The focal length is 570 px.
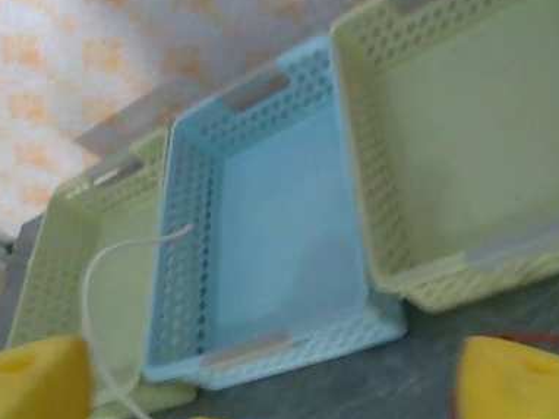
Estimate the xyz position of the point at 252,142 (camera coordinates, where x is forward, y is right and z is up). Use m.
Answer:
(0.655, -0.031, 0.077)

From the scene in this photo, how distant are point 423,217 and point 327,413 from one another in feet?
0.567

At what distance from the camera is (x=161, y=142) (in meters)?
0.648

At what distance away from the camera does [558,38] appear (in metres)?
0.481

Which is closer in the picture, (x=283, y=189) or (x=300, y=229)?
(x=300, y=229)

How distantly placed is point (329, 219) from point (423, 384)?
175 millimetres

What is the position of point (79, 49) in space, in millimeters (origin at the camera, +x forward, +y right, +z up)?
(648, -233, 187)

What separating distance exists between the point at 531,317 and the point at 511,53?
9.48 inches

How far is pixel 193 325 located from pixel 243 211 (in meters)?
0.136

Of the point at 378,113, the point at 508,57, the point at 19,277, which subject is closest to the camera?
the point at 508,57

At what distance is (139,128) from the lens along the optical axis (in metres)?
0.756

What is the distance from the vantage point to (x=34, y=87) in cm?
69.4

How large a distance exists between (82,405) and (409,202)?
427 millimetres

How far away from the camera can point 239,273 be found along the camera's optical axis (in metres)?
0.579

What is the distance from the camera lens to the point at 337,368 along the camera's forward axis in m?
0.470

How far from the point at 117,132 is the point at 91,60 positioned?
12.4 centimetres

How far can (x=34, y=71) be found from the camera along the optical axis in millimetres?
674

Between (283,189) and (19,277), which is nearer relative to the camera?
(283,189)

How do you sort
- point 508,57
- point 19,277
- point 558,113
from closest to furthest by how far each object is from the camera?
point 558,113, point 508,57, point 19,277

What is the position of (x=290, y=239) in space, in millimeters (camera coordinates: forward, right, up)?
(559, 10, -28)

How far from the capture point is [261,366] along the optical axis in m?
0.476

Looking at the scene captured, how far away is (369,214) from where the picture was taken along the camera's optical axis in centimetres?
42.2

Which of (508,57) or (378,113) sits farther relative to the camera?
(378,113)
